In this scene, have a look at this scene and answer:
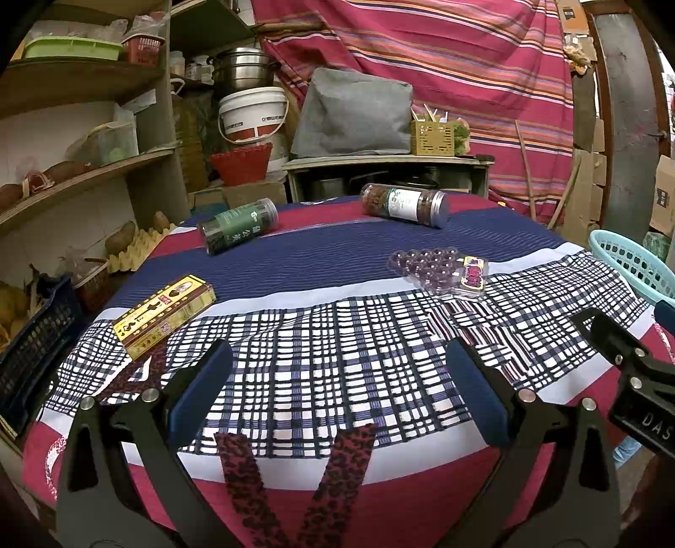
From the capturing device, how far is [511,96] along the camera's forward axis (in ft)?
3.176

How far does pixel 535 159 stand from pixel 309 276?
1.625m

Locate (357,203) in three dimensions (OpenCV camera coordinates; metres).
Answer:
(0.040, -0.129, 0.504)

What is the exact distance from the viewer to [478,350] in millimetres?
170

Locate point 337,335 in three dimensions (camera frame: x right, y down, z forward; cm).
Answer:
(0.0, 5.4, 20.7)

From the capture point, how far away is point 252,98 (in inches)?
32.56

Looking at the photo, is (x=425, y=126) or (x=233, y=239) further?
(x=425, y=126)

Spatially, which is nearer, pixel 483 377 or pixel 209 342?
pixel 483 377

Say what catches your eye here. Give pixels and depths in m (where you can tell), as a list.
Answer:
- yellow box [165,314]: 0.213 m
- cloth-covered round table [338,270]: 0.300 m
- white bucket [253,114]: 0.865 m
- low table [388,162]
- clear plastic blister tray [441,272]
- brown jar [405,205]: 0.391 m

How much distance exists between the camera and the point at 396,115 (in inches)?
31.79

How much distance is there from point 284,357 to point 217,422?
0.072 meters

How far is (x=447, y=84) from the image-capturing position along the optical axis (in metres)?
0.967

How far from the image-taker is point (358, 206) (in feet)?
1.610

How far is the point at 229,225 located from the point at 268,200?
3.38 inches

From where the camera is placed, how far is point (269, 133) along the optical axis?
92.9cm

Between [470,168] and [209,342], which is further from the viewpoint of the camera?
[470,168]

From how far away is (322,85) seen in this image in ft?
2.653

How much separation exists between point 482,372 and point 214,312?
0.246 m
